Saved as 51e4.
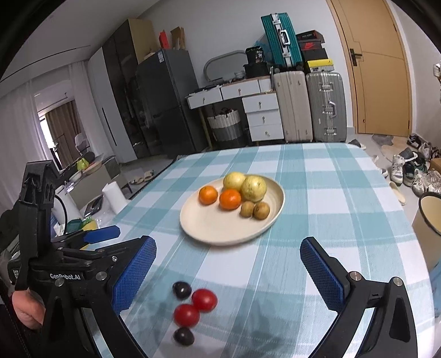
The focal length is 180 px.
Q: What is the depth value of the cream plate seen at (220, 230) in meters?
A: I'd estimate 0.31m.
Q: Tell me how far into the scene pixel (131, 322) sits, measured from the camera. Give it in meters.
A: 0.17m, roughly.
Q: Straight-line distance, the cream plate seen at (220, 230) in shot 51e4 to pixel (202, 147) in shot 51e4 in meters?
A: Straight line: 2.10m.
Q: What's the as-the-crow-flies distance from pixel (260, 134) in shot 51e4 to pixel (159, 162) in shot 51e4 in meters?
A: Somewhere around 1.63m.
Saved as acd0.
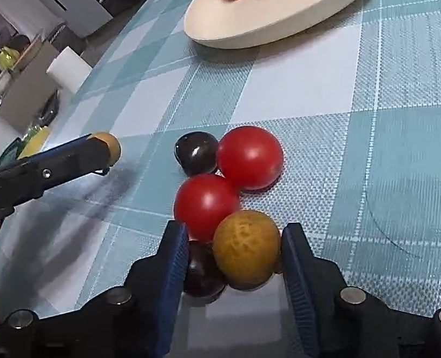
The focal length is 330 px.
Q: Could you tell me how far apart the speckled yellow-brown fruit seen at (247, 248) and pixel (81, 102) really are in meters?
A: Best guess: 0.40m.
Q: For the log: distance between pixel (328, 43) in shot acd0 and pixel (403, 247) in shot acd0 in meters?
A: I get 0.14m.
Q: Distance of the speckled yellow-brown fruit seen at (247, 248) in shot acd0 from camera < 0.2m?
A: yep
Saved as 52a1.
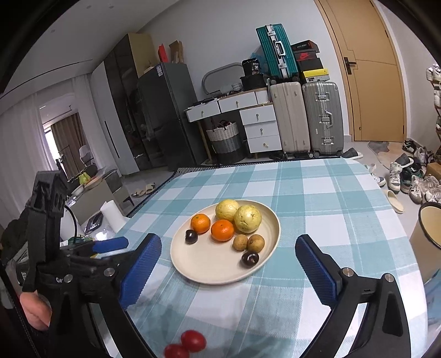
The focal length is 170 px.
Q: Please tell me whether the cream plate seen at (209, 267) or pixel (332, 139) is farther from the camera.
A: Pixel (332, 139) is more distant.
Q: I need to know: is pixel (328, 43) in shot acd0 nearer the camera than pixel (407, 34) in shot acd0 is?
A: nope
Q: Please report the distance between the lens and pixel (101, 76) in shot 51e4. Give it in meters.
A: That's 2.34m.
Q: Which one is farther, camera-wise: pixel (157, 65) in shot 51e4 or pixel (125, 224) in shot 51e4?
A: The more distant is pixel (157, 65) in shot 51e4.
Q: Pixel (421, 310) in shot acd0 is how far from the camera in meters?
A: Roughly 0.09m from the viewpoint.
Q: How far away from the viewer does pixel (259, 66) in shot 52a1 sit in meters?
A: About 1.42m from the camera.
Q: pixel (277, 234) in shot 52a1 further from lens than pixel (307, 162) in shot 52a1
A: nope
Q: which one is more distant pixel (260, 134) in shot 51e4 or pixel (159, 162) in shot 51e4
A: Farther: pixel (159, 162) in shot 51e4
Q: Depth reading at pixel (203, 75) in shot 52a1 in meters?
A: Estimated at 1.97m.
